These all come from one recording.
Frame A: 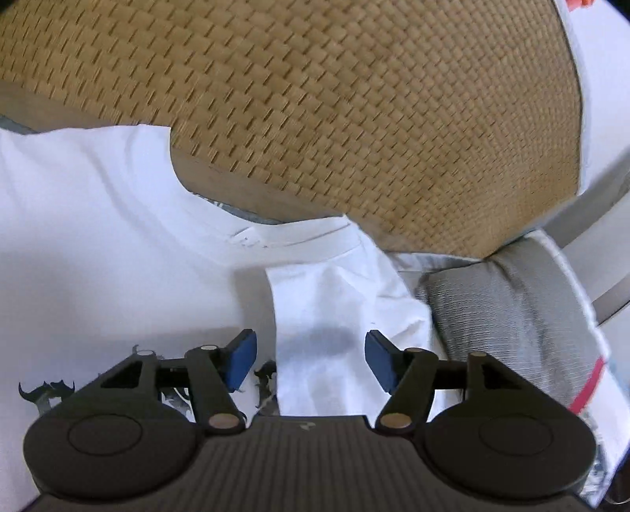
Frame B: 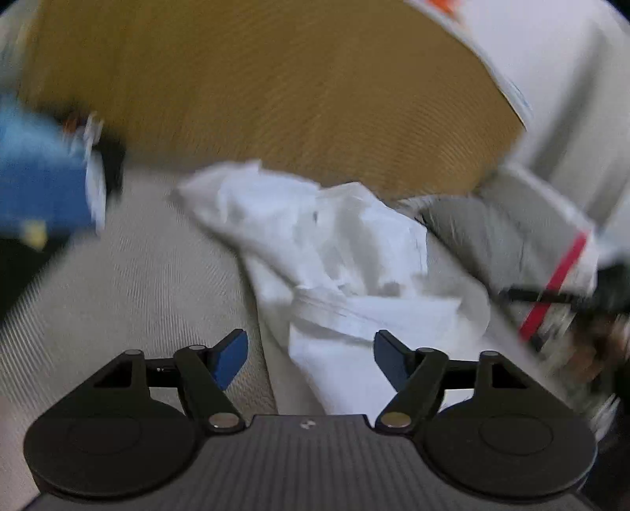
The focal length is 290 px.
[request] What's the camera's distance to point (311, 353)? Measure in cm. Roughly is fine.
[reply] 23cm
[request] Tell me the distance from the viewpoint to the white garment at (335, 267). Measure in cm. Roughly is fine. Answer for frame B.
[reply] 33cm
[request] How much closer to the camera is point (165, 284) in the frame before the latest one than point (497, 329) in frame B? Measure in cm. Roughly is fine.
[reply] 22cm
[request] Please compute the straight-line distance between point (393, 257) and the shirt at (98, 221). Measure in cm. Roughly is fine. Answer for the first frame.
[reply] 33cm
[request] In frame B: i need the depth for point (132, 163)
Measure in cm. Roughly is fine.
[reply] 34cm
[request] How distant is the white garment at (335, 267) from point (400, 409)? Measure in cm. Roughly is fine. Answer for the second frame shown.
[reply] 27cm
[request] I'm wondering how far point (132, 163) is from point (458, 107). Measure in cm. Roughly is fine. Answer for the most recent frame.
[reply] 68cm
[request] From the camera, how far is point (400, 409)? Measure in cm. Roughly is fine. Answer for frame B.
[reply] 6cm
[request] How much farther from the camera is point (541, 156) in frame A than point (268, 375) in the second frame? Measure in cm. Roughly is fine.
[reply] 13cm
